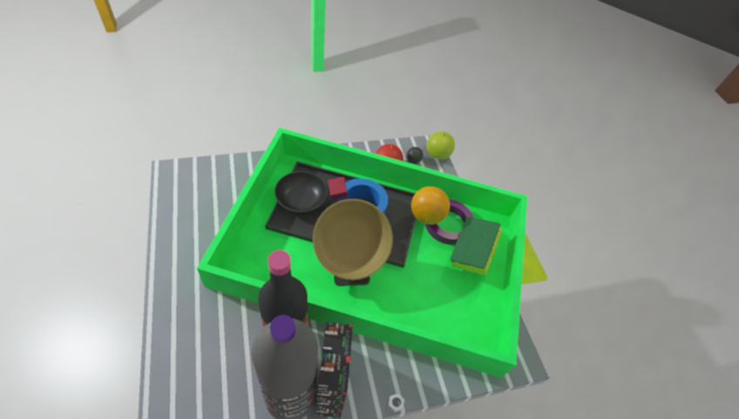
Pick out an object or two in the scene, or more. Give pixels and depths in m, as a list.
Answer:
- bowl (301,191): 1.047 m
- sponge (476,245): 0.943 m
- cube (337,188): 0.962 m

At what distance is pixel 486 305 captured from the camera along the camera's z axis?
93.3 centimetres

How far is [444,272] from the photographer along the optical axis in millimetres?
968

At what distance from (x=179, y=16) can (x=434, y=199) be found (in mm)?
2165

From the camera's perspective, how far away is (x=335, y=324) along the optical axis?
0.688 metres

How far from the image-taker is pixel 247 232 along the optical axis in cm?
97.4

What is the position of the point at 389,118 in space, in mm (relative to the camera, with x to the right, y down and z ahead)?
(93, -434, 2150)

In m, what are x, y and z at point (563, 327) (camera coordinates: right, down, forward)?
(0.687, 0.418, 1.598)

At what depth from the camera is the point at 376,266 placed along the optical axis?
88.0cm

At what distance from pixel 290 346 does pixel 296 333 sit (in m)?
0.017

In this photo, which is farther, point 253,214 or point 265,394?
point 253,214

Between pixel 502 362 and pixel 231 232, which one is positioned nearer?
pixel 502 362

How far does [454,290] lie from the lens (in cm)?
94.6

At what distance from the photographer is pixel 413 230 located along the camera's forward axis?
1026 millimetres

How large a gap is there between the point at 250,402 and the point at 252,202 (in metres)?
0.413

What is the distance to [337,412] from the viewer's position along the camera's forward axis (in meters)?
0.748

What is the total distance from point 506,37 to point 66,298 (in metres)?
2.543

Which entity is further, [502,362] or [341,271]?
[341,271]
